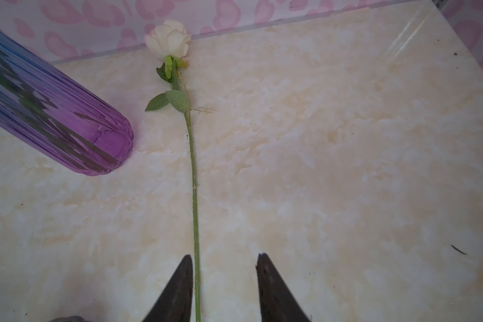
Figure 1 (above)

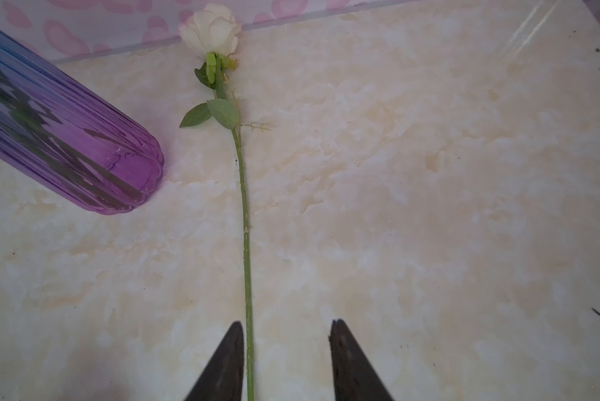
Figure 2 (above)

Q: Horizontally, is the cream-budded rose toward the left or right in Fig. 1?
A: left
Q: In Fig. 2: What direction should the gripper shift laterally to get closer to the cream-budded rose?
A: left
